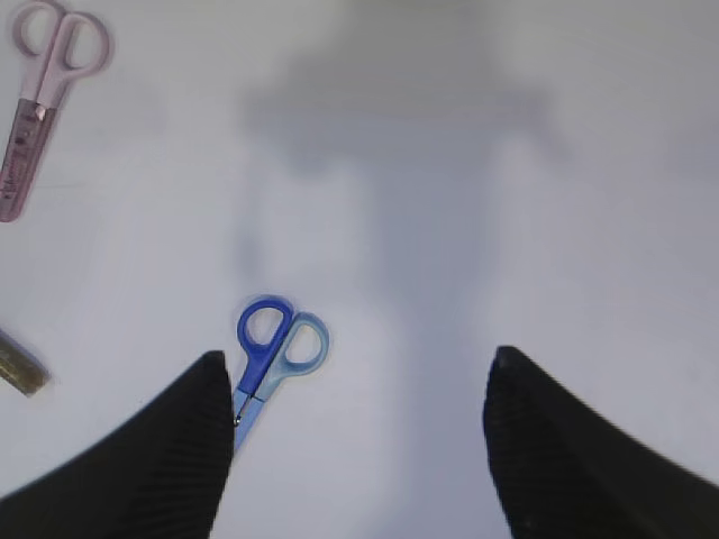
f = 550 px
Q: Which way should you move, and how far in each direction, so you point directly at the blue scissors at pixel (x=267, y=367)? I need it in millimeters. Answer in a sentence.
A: The lateral and vertical move bringing the gripper in line with the blue scissors at pixel (x=267, y=367) is 48 mm left and 120 mm down.
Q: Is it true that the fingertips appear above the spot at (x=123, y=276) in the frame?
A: Nope.
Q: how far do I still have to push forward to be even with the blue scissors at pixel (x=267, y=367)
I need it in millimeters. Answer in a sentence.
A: Projected onto the approach axis, the distance from the fingertips to the blue scissors at pixel (x=267, y=367) comes to 161 mm.
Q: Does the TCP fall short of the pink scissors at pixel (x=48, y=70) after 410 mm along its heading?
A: nope
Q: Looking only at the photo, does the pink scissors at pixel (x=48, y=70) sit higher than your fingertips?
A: Yep.
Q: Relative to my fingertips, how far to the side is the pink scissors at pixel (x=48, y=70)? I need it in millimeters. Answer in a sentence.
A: With respect to the gripper tips, the lateral displacement of the pink scissors at pixel (x=48, y=70) is 165 mm left.
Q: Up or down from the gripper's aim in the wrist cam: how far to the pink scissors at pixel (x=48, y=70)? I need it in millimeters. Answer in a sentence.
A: The gripper's vertical error to the pink scissors at pixel (x=48, y=70), expressed in its own frame, is 36 mm up.
